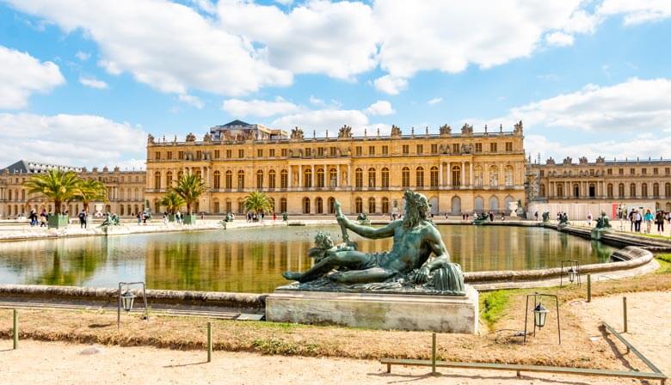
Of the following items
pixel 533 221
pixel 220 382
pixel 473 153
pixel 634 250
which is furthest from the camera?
pixel 473 153

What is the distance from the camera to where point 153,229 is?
111 ft

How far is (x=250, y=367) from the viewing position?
5.52 m

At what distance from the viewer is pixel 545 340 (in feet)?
20.0

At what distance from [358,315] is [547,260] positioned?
11.4 meters

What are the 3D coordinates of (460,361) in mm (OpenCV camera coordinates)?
(1321, 1784, 5500)

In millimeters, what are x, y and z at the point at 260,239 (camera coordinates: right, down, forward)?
(-3827, 2384, 26500)

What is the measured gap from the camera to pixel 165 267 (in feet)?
48.6

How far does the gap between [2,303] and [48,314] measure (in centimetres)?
232

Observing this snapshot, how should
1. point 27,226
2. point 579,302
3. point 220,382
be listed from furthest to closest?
point 27,226
point 579,302
point 220,382

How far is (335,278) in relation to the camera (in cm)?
749

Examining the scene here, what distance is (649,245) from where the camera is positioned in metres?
19.3

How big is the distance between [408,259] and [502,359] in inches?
92.8

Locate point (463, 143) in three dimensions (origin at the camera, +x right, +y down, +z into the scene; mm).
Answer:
(17418, -6744, 71062)

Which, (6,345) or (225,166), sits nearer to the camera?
(6,345)

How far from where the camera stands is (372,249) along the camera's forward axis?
68.4ft

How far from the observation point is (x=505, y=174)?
6975 centimetres

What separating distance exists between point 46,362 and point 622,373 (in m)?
5.94

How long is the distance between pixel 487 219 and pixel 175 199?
30769 millimetres

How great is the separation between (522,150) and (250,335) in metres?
67.8

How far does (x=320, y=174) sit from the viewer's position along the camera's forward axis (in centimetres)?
7644

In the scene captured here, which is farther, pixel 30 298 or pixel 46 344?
pixel 30 298

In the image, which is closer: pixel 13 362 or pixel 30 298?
pixel 13 362
